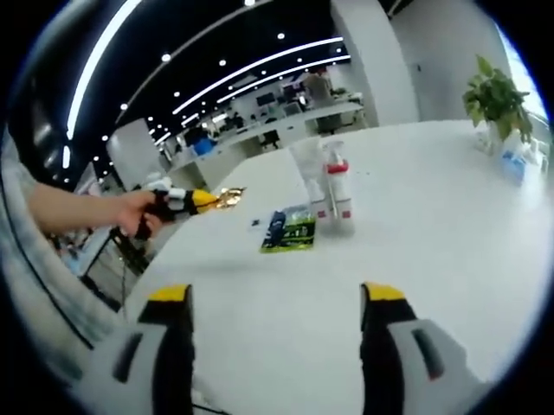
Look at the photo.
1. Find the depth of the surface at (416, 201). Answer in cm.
31.2 cm
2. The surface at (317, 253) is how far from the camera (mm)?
319 mm
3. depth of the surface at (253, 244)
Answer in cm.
41.1 cm
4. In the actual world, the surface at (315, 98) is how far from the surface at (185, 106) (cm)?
398.7 cm
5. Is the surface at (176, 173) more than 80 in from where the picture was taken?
Yes
